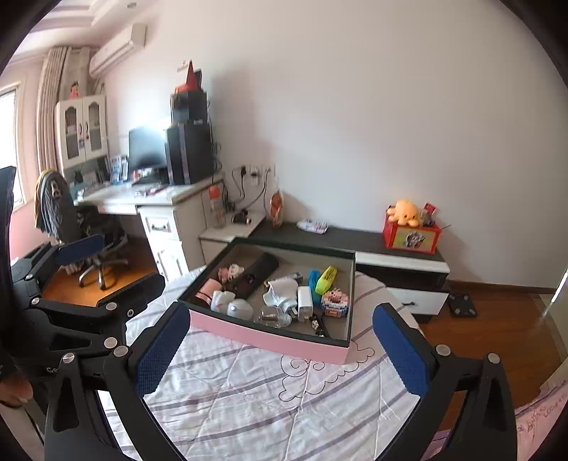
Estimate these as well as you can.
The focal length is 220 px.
Input: From the white charger at 304,297, how far is the yellow highlighter at 327,279? Reply in plain English.
Output: I get 0.082 m.
Input: Quick one: depth of the white charger at 304,297? Reply in plain English.
Output: About 0.359 m.
Input: the yellow highlighter at 327,279 or the spot at pixel 434,220 nearer to camera
Reply in plain English.
Output: Looks like the yellow highlighter at 327,279.
Input: What depth would a depth sensor at the camera report for the spot at pixel 422,376? Reply in plain English.
Output: About 0.061 m from the camera.
Input: What's the distance from my viewpoint to the spot at pixel 283,209? Reply in plain English.
Output: It's roughly 1.463 m from the lens.
Input: Tell me which of the spot at pixel 256,281 and the spot at pixel 255,234 sits nearer to the lens. Reply in plain English.
Output: Pretty sure it's the spot at pixel 256,281.
Input: What's the depth of the spot at pixel 130,229 in this frame? Reply in plain English.
Output: It's 2.072 m away.
